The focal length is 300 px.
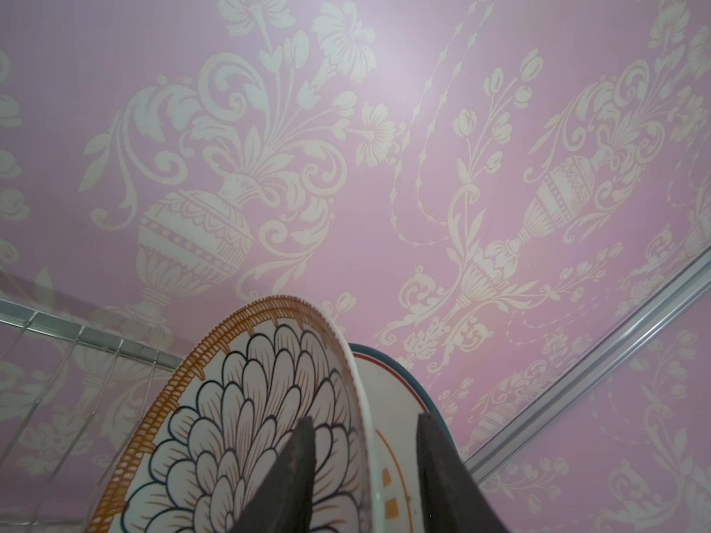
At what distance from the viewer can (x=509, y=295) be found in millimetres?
397

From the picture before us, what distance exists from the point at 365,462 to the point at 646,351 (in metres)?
0.633

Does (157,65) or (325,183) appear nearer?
(157,65)

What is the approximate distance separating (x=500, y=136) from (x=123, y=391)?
43.9 cm

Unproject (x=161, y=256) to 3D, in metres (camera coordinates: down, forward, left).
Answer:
(-0.008, 0.257, 0.162)

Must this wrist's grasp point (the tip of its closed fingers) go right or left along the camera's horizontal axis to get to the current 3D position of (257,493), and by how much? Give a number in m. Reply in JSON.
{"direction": "left", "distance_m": 0.024}

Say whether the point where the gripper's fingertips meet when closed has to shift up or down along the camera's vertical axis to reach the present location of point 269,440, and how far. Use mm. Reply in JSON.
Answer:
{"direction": "down", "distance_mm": 39}

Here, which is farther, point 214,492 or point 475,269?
point 475,269

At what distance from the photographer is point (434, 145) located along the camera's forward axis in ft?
0.905

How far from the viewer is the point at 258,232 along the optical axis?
0.269 meters

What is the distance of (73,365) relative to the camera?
27.8 centimetres

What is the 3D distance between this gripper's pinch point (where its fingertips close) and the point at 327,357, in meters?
0.045

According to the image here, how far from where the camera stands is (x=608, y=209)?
374mm

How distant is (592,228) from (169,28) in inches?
18.88

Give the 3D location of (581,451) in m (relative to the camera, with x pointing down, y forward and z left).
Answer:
(0.288, 0.490, -0.376)

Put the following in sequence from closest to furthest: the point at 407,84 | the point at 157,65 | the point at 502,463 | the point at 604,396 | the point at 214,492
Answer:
the point at 214,492 → the point at 157,65 → the point at 407,84 → the point at 604,396 → the point at 502,463

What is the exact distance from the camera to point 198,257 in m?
0.266

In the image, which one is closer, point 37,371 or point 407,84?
point 407,84

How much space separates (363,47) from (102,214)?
23.1cm

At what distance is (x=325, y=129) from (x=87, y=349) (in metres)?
0.277

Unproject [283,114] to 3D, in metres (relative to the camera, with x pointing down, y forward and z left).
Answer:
(-0.111, 0.233, 0.056)

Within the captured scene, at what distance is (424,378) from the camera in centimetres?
42.8

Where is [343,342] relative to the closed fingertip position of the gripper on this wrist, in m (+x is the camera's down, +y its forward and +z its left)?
(-0.022, 0.016, 0.006)

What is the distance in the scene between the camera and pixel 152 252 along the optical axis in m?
0.253

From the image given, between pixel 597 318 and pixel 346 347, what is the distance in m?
0.544

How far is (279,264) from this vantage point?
28.9cm

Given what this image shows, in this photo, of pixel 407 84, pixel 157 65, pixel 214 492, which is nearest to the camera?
pixel 214 492
